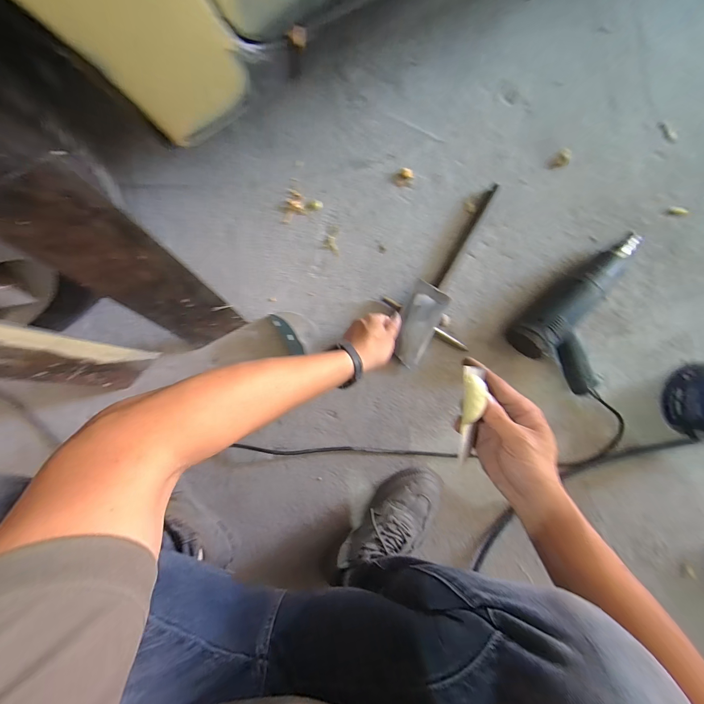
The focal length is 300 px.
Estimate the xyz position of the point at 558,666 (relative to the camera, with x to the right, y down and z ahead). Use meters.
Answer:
(0.130, 0.198, 0.188)

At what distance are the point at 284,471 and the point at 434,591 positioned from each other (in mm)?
333

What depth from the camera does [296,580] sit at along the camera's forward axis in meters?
0.534

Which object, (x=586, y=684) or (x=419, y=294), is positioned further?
(x=419, y=294)

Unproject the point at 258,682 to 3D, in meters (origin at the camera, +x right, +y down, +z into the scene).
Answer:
(-0.091, 0.320, 0.289)

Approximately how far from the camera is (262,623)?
33.8cm

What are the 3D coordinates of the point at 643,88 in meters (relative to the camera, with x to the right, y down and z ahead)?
(0.494, -0.445, 0.505)

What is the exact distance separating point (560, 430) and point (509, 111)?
23.48 inches

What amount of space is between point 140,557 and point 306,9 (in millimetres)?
416

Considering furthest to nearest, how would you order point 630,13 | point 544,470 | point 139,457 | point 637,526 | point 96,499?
1. point 637,526
2. point 630,13
3. point 544,470
4. point 139,457
5. point 96,499

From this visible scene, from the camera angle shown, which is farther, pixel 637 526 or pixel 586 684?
pixel 637 526

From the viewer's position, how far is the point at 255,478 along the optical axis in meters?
0.540

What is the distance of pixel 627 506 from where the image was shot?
0.606 metres

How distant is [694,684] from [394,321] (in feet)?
1.502

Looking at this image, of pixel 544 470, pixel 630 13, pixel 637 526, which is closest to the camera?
pixel 544 470

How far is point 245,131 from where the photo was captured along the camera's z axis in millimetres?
504

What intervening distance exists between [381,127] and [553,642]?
68.2cm

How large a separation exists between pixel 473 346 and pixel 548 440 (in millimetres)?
280

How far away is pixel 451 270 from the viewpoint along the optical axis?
0.534 m

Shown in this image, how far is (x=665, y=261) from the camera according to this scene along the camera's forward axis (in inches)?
21.69

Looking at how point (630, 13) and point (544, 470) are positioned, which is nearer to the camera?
point (544, 470)

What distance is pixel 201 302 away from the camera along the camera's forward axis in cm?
43.8

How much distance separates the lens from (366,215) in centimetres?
53.3
